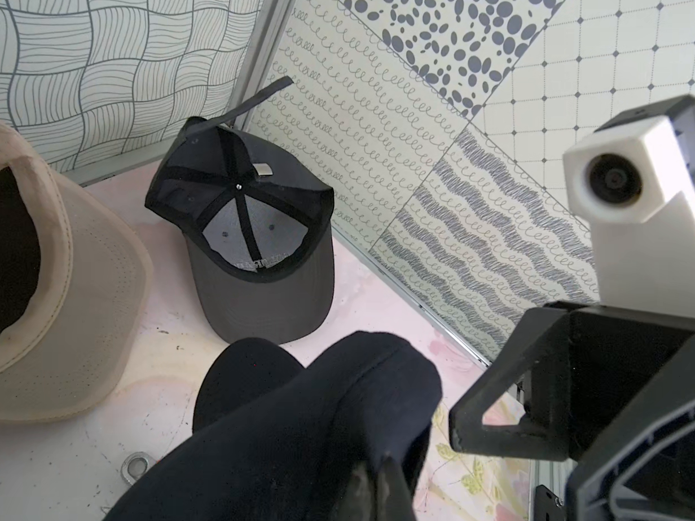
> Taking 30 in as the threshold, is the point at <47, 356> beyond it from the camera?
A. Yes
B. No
B
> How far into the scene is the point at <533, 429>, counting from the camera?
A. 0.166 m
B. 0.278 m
A
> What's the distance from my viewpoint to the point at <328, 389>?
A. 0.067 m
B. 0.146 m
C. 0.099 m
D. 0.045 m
C
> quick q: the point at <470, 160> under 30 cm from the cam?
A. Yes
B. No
B
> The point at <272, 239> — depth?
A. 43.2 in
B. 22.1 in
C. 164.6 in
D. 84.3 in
B
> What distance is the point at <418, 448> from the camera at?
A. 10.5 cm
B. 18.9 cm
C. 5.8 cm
A
